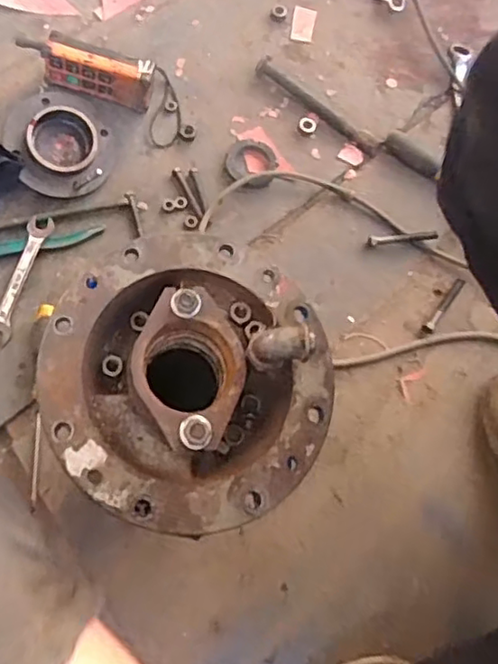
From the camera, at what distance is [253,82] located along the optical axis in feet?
2.995

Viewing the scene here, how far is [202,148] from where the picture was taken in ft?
2.834

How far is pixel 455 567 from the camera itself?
2.609 ft

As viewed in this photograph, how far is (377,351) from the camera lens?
0.842m

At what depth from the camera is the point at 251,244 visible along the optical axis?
84.7 centimetres

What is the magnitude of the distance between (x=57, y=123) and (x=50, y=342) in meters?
0.417

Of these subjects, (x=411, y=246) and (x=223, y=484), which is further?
(x=411, y=246)

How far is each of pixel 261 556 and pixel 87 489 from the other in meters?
0.323

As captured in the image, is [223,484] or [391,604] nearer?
[223,484]

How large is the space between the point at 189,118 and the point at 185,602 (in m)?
0.616

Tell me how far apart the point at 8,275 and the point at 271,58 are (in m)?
0.505

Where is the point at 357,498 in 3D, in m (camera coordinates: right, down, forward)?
(0.123, 0.188, 0.795)

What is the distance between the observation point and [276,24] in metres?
0.940

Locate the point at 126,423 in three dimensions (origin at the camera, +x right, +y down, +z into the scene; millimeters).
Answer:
(-102, 73, 526)

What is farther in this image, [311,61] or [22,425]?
[311,61]

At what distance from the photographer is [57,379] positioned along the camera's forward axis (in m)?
0.506

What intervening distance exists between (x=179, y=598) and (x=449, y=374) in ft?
1.390

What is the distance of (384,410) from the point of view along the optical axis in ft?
2.708

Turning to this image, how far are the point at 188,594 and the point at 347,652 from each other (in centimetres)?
17.8

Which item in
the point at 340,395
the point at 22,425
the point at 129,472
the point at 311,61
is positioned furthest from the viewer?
the point at 311,61

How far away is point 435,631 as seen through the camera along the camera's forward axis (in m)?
0.776

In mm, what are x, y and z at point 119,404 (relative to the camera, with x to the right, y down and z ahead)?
(-109, 58, 528)

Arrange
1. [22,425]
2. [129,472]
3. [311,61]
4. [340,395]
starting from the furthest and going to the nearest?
[311,61] → [340,395] → [22,425] → [129,472]
